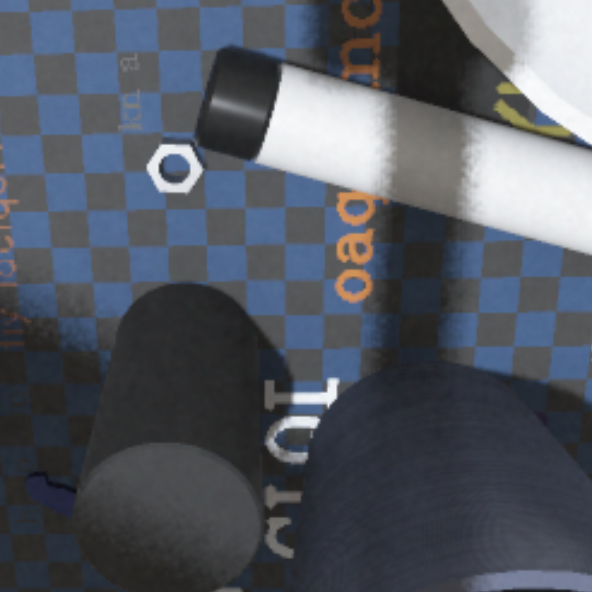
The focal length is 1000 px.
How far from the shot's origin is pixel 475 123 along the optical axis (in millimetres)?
183

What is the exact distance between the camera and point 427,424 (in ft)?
0.615

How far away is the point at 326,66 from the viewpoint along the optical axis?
189mm

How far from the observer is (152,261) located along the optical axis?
0.204 metres

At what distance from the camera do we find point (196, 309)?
195 mm

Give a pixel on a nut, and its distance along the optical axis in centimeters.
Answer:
(167, 179), 19.3 centimeters

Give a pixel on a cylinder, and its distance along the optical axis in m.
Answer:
(176,448), 0.152 m

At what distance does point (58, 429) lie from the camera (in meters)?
0.220

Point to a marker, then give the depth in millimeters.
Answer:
(470, 169), 180 millimeters

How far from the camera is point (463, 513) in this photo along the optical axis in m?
0.157
